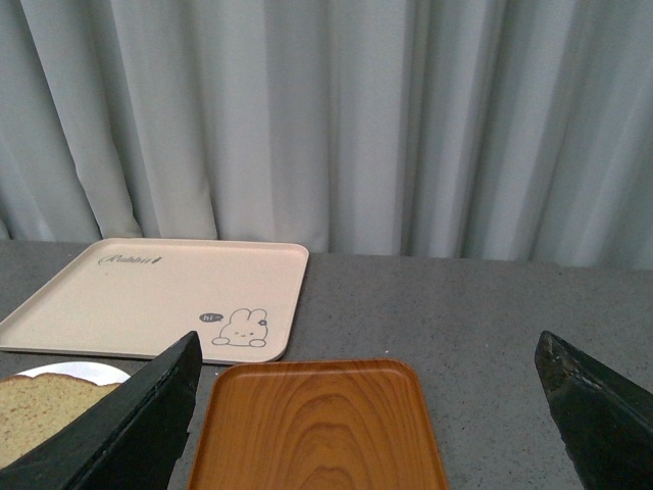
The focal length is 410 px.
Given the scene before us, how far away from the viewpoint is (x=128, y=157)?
64.4cm

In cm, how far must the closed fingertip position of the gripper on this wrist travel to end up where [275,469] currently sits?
32.0

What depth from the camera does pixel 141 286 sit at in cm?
60.8

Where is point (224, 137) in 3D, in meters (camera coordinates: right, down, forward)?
(-0.152, -0.167, 0.603)

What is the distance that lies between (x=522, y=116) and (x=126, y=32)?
1.779ft

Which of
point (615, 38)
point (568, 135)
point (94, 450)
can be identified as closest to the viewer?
point (94, 450)

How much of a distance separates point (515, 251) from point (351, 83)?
1.239 feet

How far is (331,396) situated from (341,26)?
18.16 inches

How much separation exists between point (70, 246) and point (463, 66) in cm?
70.3

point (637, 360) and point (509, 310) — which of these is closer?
point (637, 360)

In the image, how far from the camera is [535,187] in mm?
614

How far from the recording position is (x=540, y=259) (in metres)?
0.692

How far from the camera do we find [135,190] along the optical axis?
675 millimetres

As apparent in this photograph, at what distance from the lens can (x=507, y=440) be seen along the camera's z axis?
1.262 ft

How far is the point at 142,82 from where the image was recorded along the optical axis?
0.543m

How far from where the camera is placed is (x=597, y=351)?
1.583 ft

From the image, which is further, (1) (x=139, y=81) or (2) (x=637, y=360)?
(1) (x=139, y=81)

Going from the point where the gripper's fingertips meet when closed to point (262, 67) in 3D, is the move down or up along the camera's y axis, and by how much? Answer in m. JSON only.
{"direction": "up", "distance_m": 0.262}

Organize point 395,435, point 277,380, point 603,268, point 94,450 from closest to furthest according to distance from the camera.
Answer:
point 94,450 < point 395,435 < point 277,380 < point 603,268

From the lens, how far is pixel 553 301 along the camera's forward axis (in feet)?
1.863

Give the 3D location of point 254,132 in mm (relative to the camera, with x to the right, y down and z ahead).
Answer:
(-105, -170, 585)

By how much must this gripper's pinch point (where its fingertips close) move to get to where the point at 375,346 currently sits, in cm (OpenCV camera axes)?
(5.2, 9.5, 39.5)

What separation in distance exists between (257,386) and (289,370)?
0.039 meters

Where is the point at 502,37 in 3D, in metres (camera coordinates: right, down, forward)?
(0.238, -0.288, 0.546)

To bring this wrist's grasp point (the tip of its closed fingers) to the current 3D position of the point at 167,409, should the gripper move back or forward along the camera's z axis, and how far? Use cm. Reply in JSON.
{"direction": "back", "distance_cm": 1.9}

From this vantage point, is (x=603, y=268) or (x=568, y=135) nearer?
(x=568, y=135)

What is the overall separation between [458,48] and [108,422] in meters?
0.596
